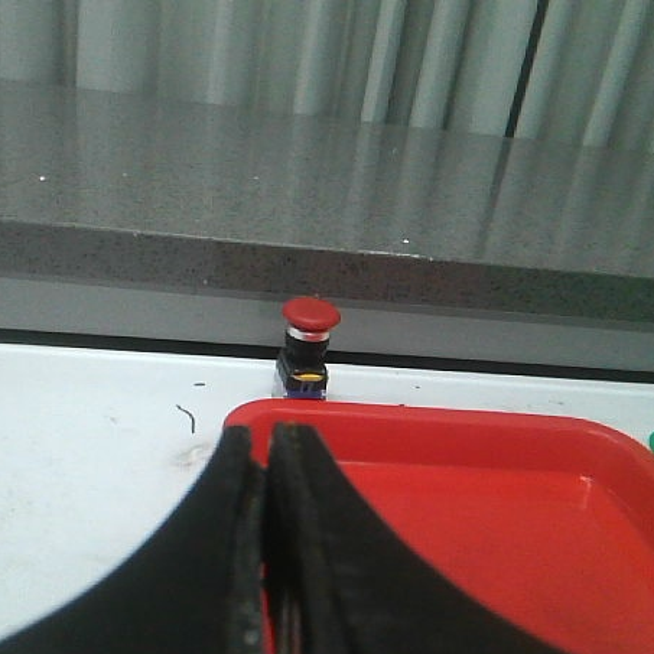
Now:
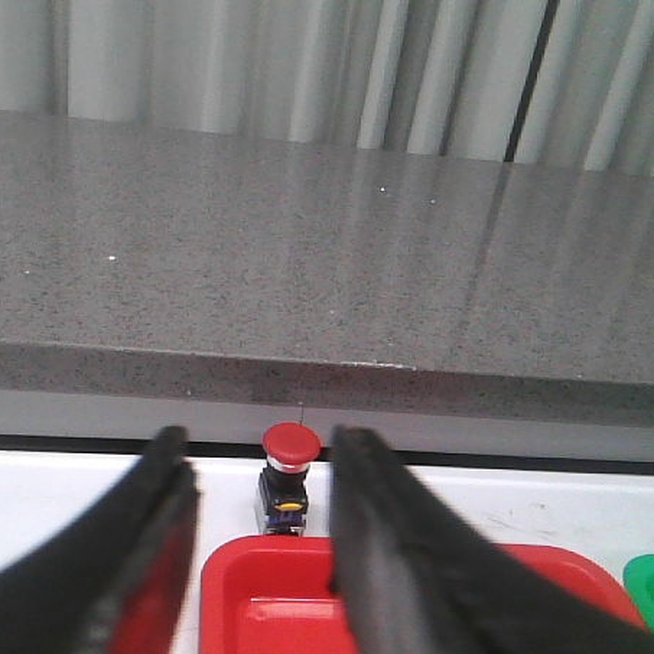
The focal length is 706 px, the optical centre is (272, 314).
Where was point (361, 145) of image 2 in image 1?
[365, 118]
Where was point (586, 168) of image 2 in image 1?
[586, 143]
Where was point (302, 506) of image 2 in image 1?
[322, 377]
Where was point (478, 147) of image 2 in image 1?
[479, 125]
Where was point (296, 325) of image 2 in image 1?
[311, 226]
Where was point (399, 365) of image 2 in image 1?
[415, 256]
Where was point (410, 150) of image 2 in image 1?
[412, 125]
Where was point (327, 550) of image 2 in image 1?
[353, 412]
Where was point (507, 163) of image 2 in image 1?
[508, 138]
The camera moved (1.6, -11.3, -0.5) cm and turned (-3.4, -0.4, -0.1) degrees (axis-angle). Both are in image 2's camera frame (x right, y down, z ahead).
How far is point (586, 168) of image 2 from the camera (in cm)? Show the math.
In image 1: (586, 143)
Lens distortion: small
Without the rotation = (586, 143) rotated by (3.4, 0.4, 0.1) degrees = (597, 98)
Shift in y = 98 - 168 = -70 px
Pixels from centre = 98 - 314 = -216 px
Depth = (focal length × move down - pixels from centre × move ahead) / shift = (706 × (-11.3) - (-216) × (-0.5)) / (-70) = (-7977.8 - 108) / (-70) = -8085.8 / (-70) = 115.5 cm
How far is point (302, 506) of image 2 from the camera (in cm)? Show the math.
In image 1: (322, 377)
Lens distortion: small
Without the rotation = (322, 377) rotated by (3.4, 0.4, 0.1) degrees = (327, 335)
Shift in y = 335 - 506 = -171 px
Pixels from centre = 335 - 314 = 21 px
Depth = (focal length × move down - pixels from centre × move ahead) / shift = (706 × (-11.3) - 21 × (-0.5)) / (-171) = (-7977.8 - (-10.5)) / (-171) = -7967.3 / (-171) = 46.6 cm
